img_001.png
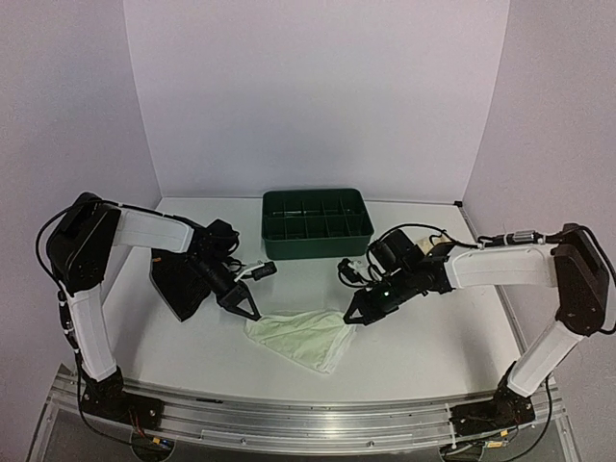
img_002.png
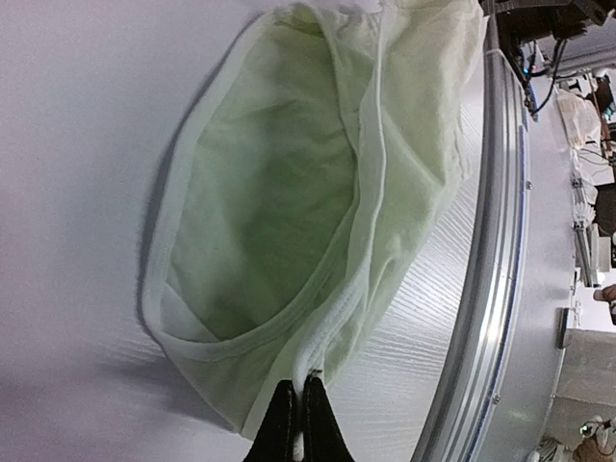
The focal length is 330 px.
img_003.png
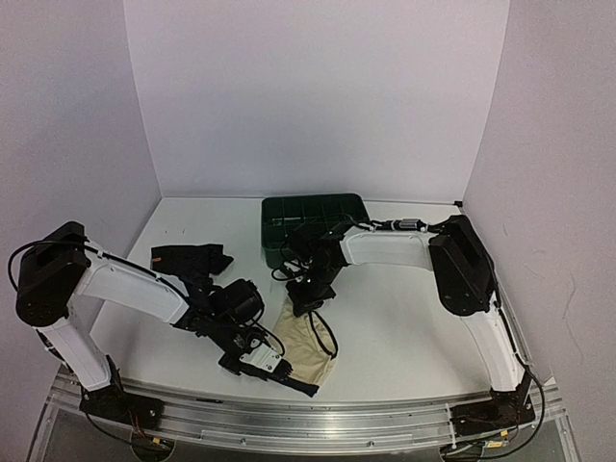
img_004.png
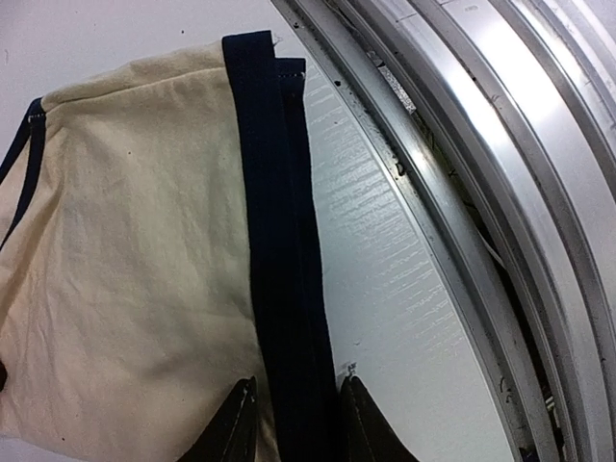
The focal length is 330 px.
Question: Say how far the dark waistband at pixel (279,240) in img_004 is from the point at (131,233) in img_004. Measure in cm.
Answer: 5.1

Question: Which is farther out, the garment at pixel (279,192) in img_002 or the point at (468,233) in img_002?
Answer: point at (468,233) in img_002

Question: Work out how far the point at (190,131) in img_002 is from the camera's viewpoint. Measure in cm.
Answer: 12.2

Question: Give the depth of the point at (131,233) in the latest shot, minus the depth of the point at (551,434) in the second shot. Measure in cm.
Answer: -37.5

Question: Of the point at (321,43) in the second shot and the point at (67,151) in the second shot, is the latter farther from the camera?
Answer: Nope.

